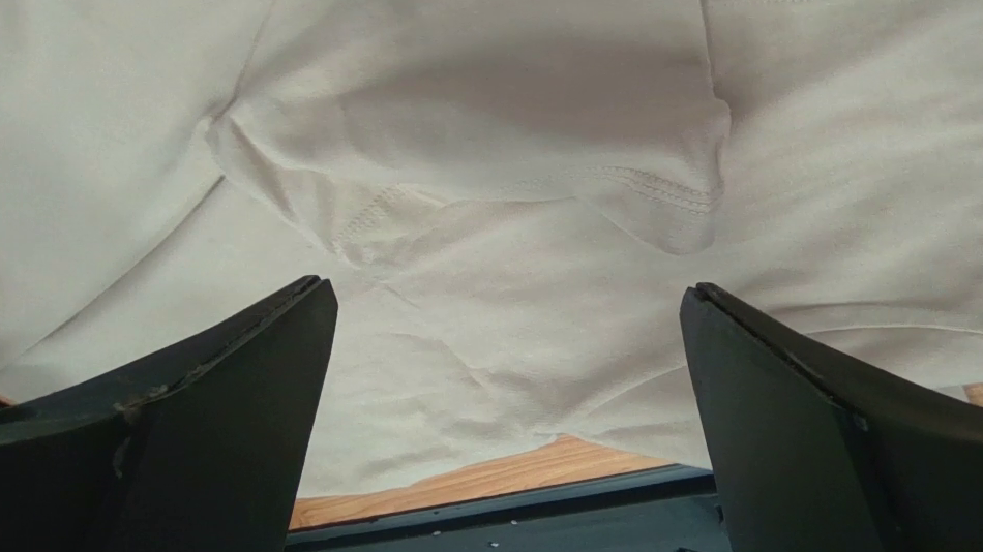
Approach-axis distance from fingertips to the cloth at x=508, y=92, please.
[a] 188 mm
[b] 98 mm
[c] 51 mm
[b] 98 mm
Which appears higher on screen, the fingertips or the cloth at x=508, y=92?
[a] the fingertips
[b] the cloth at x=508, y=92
[b] the cloth at x=508, y=92
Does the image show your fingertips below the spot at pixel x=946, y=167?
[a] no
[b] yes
[b] yes
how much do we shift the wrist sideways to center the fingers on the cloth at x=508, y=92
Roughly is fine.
Right 1 mm
